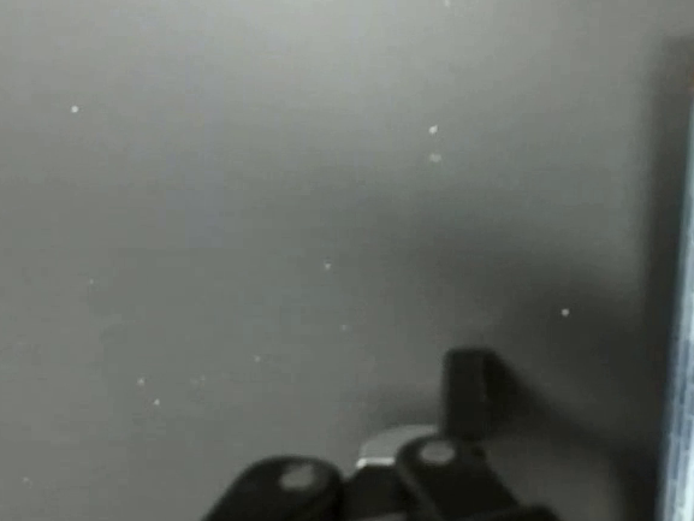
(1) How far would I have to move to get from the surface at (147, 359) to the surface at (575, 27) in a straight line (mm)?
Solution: Roughly 104 mm.
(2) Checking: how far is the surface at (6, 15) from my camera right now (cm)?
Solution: I'd say 17.7 cm.
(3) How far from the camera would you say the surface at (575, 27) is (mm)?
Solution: Estimated at 152 mm.
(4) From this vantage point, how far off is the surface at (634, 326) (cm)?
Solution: Maybe 15.7 cm.
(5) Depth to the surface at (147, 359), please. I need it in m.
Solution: Approximately 0.182 m.
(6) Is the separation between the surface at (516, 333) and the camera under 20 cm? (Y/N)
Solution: Y
